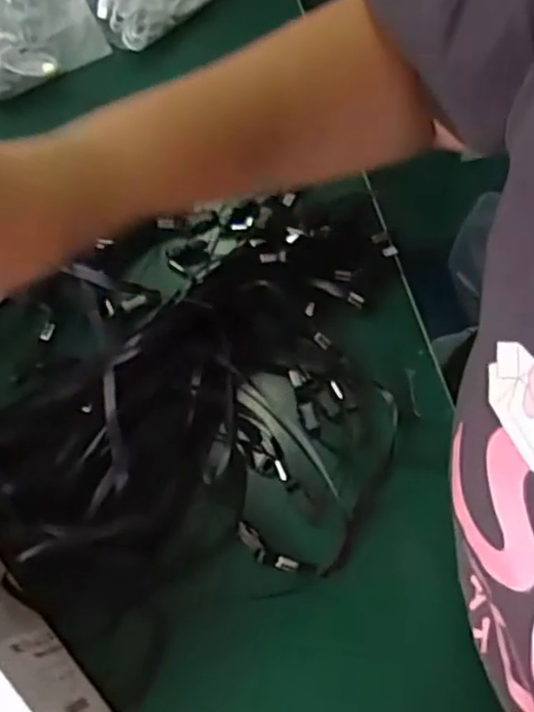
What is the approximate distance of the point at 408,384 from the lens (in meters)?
0.41

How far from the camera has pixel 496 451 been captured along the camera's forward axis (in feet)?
0.72

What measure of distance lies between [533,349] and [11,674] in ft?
0.82

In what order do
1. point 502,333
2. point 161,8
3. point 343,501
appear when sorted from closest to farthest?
point 502,333 < point 343,501 < point 161,8

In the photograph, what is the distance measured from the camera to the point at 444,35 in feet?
0.88

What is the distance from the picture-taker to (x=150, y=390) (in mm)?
395

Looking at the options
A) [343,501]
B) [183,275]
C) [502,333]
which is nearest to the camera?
[502,333]

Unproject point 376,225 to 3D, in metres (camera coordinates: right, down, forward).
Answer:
(0.073, -0.087, 0.450)

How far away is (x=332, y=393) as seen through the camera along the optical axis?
41.0 centimetres

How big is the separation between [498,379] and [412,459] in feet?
0.60

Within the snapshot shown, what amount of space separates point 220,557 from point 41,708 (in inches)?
4.28

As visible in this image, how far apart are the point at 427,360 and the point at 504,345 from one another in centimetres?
20.2

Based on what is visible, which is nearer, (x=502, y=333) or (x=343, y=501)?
(x=502, y=333)

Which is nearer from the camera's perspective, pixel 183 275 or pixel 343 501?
pixel 343 501

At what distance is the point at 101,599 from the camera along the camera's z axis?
14.67 inches

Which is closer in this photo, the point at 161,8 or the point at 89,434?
the point at 89,434

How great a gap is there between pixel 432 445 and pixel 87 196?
0.768 feet

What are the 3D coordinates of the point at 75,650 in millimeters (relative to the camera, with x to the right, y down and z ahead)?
(-93, 143, 365)

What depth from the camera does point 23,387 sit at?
0.42 m

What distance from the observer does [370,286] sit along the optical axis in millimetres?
431

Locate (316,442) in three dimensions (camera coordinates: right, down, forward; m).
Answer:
(0.029, 0.048, 0.404)

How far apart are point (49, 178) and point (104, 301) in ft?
0.53

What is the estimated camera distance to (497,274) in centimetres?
22.2
